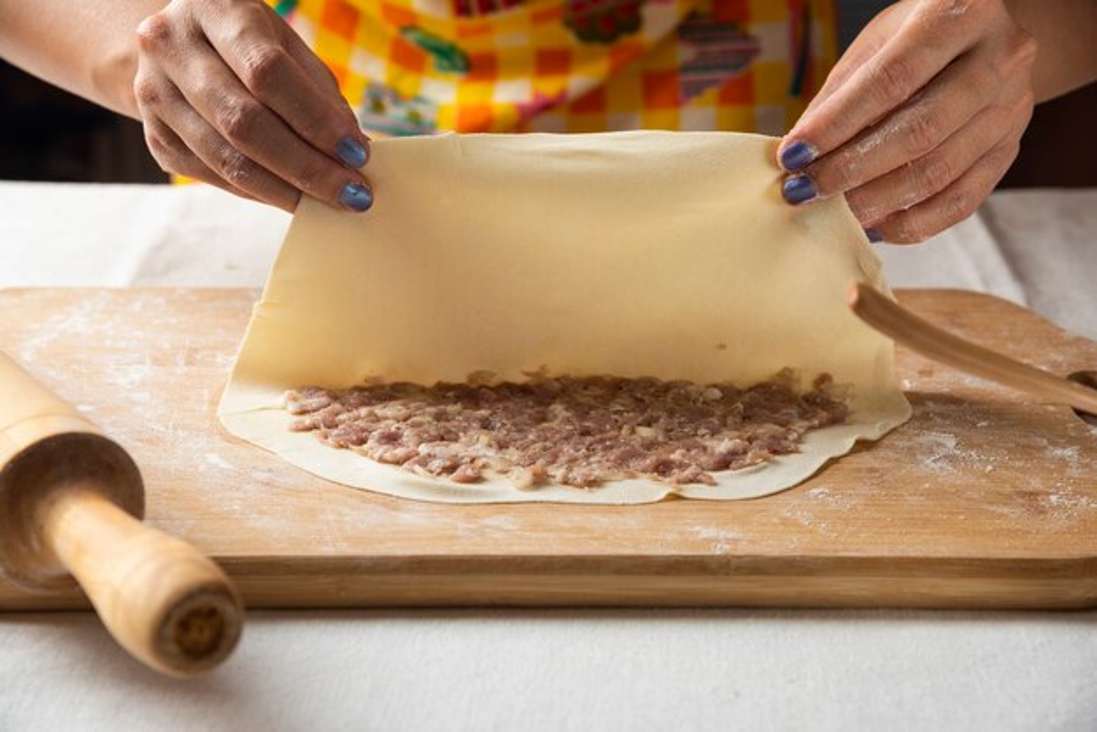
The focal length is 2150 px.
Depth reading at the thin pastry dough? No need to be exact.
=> 79cm.
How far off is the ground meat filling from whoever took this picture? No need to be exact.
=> 74cm.
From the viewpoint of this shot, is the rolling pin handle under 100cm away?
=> Yes.
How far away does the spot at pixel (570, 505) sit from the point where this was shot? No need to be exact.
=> 69cm.
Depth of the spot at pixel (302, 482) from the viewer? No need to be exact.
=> 70cm.
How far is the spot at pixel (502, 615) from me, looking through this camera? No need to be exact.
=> 65cm.
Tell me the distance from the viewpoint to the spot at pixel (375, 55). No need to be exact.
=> 97cm.
